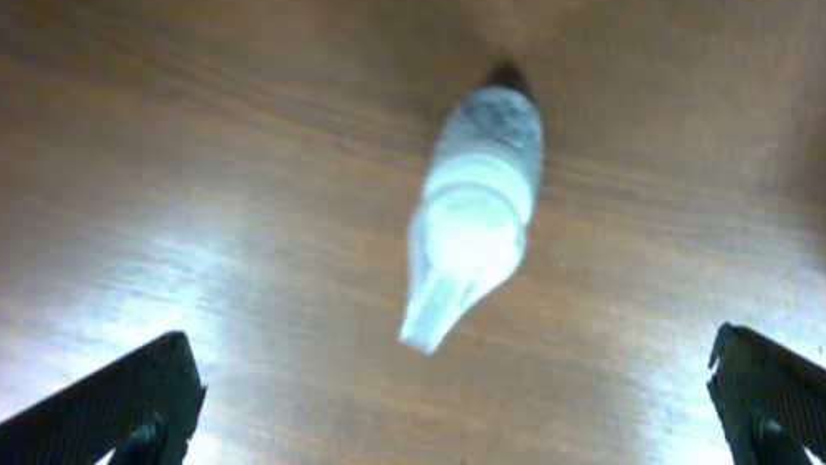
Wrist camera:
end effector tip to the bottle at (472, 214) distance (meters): 0.08
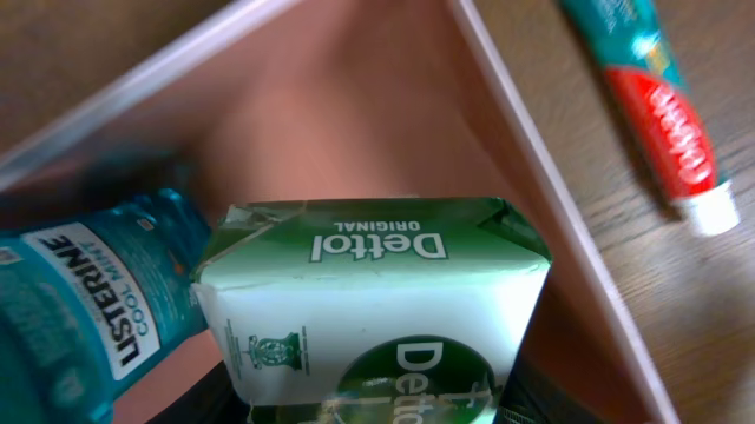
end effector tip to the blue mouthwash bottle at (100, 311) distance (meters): 0.10
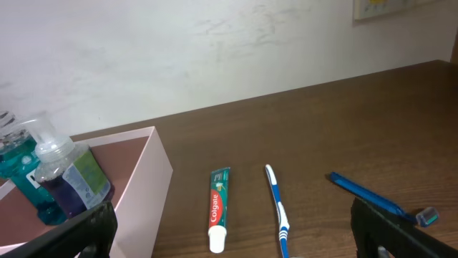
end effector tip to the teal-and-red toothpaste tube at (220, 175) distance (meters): 0.26
